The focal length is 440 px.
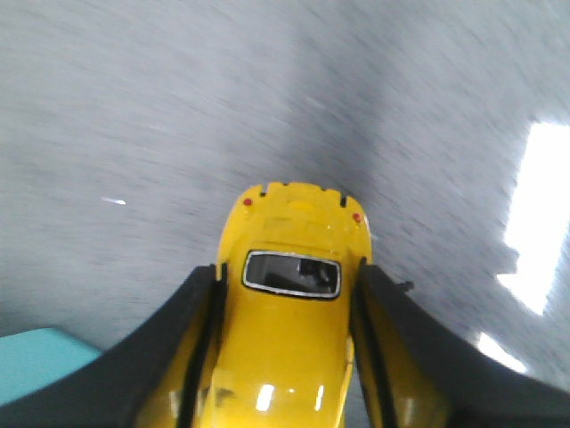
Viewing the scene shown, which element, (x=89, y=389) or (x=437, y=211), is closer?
(x=89, y=389)

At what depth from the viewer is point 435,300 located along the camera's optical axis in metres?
0.213

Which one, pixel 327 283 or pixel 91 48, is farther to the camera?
pixel 91 48

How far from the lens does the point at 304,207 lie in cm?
12.5

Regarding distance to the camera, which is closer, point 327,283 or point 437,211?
point 327,283

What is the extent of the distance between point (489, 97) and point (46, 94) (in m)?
0.262

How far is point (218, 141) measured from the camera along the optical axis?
247 millimetres

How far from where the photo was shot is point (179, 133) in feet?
0.837

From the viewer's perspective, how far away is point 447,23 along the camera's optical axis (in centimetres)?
20.5

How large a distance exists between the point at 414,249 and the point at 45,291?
9.39 inches

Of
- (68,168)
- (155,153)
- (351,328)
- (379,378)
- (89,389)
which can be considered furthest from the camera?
(68,168)

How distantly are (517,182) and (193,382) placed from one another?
170 millimetres

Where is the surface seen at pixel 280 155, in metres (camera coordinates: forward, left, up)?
(0.236, 0.003, 0.021)

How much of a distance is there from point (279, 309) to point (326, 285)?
0.014m

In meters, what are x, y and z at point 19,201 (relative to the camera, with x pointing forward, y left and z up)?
(0.297, 0.180, -0.005)

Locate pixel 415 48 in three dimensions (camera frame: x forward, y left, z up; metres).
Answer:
(0.210, -0.062, 0.070)

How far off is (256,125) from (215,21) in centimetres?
6.2

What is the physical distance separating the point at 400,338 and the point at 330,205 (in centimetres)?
5.3

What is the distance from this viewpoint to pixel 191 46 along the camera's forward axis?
0.249 m

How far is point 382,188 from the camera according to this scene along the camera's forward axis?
21.9cm

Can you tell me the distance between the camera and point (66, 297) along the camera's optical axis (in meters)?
0.287

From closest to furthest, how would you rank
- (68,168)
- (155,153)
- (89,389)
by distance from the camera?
1. (89,389)
2. (155,153)
3. (68,168)

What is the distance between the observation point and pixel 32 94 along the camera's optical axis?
0.289m
